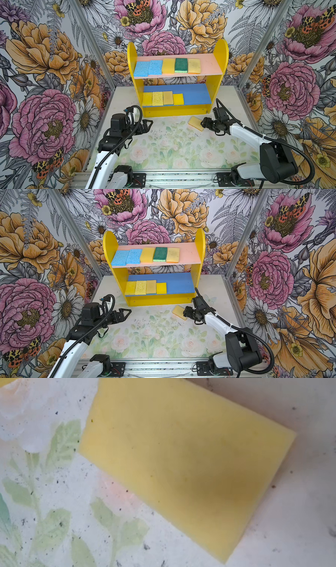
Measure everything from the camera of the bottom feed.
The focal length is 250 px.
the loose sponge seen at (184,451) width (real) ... 7.0 cm
